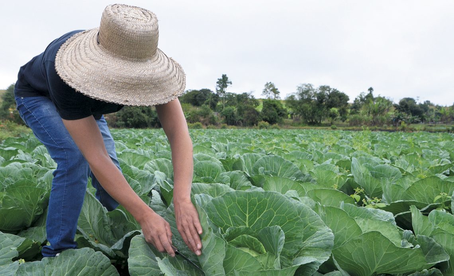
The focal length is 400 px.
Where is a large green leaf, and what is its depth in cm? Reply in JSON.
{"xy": [280, 216], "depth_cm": 135.1}
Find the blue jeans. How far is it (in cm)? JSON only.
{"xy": [65, 171], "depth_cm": 165.8}
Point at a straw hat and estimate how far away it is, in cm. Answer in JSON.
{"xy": [120, 60], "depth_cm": 139.6}
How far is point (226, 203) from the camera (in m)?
1.38
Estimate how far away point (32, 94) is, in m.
1.85
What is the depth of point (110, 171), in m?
1.43
